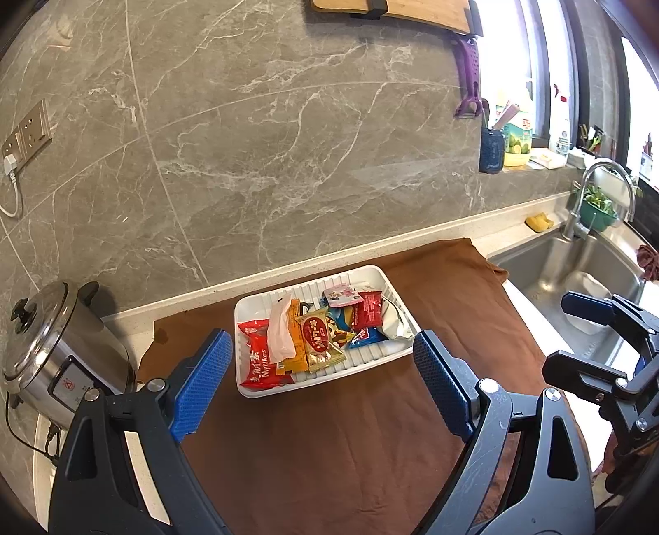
Prompt: Say the depth of point <284, 233>. (in inches) Leave out the unit.
Response: 17.0

Prompt: Locate a brown cloth and estimate the distance from the camera (inches). Not visible? Then just say "absent".
Response: <330, 444>, 10.6 inches

Prompt: The red packet at <258, 361> vs point <204, 298>, which is nearer the lens? Not visible? Then just say "absent".
Response: red packet at <258, 361>

Prompt: Where in the image can you see a yellow sponge? Not visible? Then just say "absent".
Response: <540, 222>

Prompt: At which pixel can you see a white ribbed tray, and how far away, in inches? Not visible? Then just say "absent".
Response: <387, 284>, 17.4 inches

